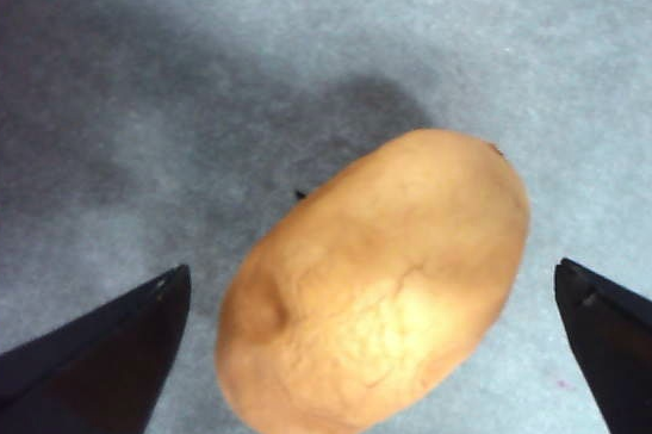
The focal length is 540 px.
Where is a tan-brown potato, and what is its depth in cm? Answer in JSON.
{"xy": [378, 289], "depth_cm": 11.8}
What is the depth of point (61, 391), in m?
0.085
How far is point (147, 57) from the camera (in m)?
0.161
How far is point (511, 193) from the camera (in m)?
0.130
